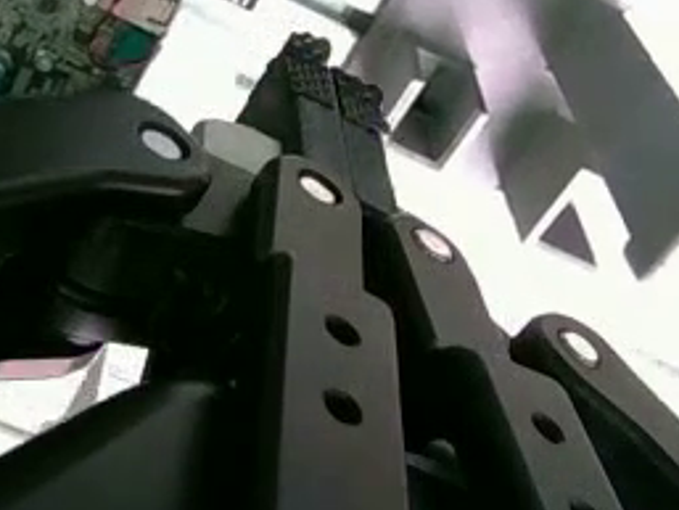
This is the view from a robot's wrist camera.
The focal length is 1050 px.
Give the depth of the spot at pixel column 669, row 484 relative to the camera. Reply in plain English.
The distance between the lens and the spot at pixel column 669, row 484 is 10.8 cm.
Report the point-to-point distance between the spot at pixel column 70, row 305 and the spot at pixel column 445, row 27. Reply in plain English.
Going straight from the spot at pixel column 70, row 305 to the spot at pixel column 445, row 27 covers 29.5 cm.
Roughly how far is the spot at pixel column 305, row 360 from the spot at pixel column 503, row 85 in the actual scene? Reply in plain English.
The vector from the spot at pixel column 305, row 360 to the spot at pixel column 503, row 85 has a length of 32.2 cm.
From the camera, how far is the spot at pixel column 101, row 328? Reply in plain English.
In camera coordinates, the spot at pixel column 101, row 328 has a depth of 10.8 cm.
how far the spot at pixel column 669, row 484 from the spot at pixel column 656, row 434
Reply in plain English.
The vector from the spot at pixel column 669, row 484 to the spot at pixel column 656, row 434 has a length of 0.6 cm.
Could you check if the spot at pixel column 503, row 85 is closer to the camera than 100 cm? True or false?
True.
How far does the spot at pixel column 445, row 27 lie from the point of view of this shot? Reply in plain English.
From the lens, the spot at pixel column 445, row 27 is about 38.0 cm away.
